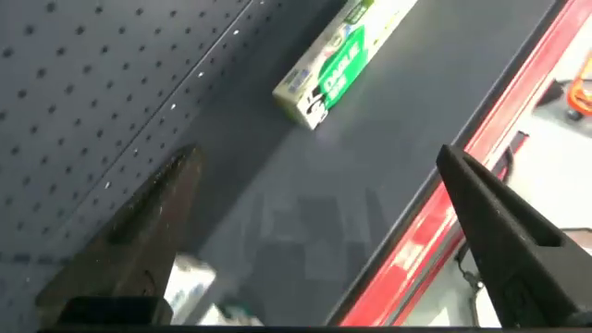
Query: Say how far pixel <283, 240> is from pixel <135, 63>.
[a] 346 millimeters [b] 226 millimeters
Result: b
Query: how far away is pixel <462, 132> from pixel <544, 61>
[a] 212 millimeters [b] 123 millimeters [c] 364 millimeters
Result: b
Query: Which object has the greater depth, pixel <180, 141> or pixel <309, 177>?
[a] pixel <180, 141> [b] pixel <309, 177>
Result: a
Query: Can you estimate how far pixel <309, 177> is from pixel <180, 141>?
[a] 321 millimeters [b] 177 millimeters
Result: b
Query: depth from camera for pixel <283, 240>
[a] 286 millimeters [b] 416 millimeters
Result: a
